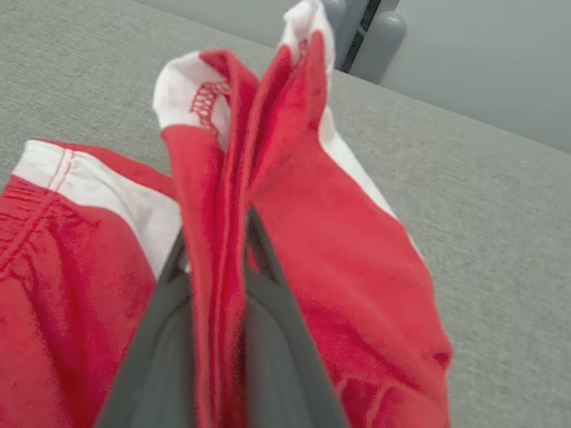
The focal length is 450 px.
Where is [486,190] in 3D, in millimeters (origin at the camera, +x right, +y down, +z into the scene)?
(104, -13, 247)

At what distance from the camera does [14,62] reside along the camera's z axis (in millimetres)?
225

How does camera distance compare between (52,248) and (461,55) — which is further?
(461,55)

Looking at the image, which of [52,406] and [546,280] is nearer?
[52,406]

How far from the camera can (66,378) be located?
0.12 m

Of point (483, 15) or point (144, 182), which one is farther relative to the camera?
point (483, 15)

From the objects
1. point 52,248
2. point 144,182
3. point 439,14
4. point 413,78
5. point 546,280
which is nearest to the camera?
point 52,248

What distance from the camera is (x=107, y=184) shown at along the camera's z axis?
0.16m

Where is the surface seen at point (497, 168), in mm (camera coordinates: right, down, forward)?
(116, -26, 261)

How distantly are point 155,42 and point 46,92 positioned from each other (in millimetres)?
76

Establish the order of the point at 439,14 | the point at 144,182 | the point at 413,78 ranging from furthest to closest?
the point at 413,78
the point at 439,14
the point at 144,182

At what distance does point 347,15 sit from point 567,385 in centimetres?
43.9

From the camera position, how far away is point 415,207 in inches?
9.00

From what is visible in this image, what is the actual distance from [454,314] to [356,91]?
0.14 meters

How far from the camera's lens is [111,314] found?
0.13 m

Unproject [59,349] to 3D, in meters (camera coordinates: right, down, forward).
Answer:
(-0.065, 0.039, 0.123)

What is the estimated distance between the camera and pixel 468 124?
0.28 metres

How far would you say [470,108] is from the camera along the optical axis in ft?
1.87

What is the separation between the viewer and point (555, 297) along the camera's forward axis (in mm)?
218

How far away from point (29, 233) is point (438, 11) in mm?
479

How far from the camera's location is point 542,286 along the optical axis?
22.0cm

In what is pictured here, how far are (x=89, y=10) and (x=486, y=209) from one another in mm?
262
